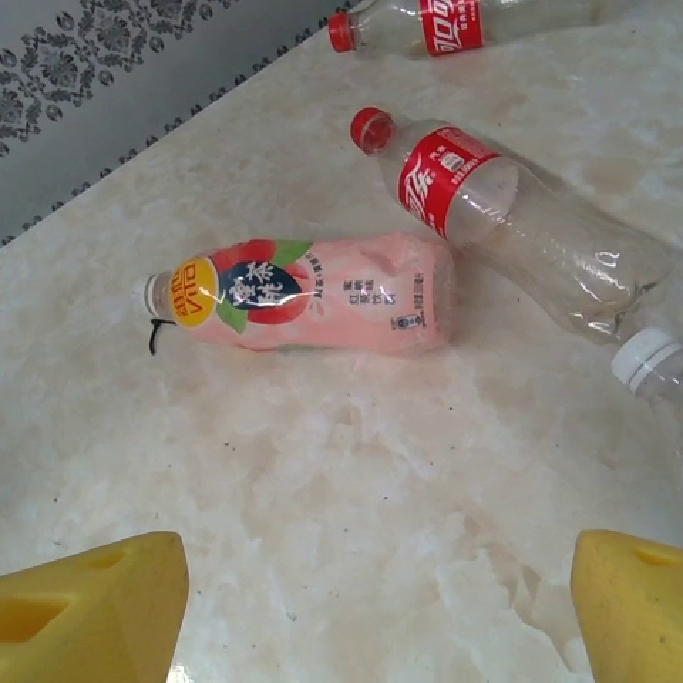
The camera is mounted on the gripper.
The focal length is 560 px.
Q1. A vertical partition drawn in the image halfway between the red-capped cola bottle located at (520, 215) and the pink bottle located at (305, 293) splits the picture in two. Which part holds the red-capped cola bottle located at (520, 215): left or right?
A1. right

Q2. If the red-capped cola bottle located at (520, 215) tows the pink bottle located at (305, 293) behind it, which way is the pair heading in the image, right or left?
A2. right

